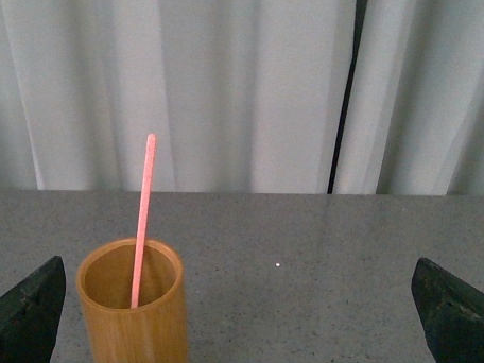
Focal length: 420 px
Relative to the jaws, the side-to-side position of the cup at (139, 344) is 4.8cm left.
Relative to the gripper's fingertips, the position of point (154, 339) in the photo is lower.
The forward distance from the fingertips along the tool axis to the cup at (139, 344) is 12.3cm.
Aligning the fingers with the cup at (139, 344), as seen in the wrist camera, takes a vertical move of 18.5cm down.
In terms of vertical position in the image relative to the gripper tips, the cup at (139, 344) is further down.
